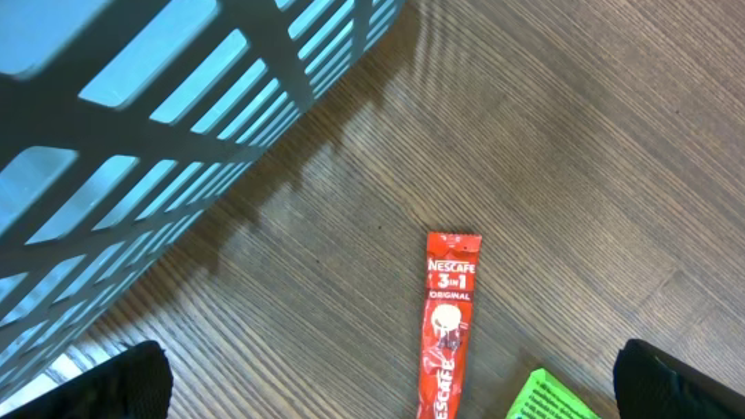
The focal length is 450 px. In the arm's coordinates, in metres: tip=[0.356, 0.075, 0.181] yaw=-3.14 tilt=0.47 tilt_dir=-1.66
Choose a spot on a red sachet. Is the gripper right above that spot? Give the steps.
Red sachet: pixel (453, 248)
Spot straight below the gripper: (379, 262)
Offset right in the image ≈ 0.047 m
Offset up in the image ≈ 0.010 m
Image right, in the arm's axes = (cos(yaw), sin(yaw)) = (cos(-3.14), sin(-3.14)) = (-1.000, -0.002)
Image up, in the arm's axes = (-sin(yaw), cos(yaw)) = (0.002, -1.000)
Move = offset right * image right + offset up * image up = 0.047 * (-1.000, -0.002) + 0.010 * (0.002, -1.000) = (-0.047, -0.010) m
Target = tip + move = (0.356, 0.075) + (-0.047, -0.010) = (0.309, 0.065) m
Length of the move = sqrt((-0.047)^2 + (-0.010)^2) = 0.048 m
Lined up (within 0.02 m)? 0.048 >= 0.02, so no
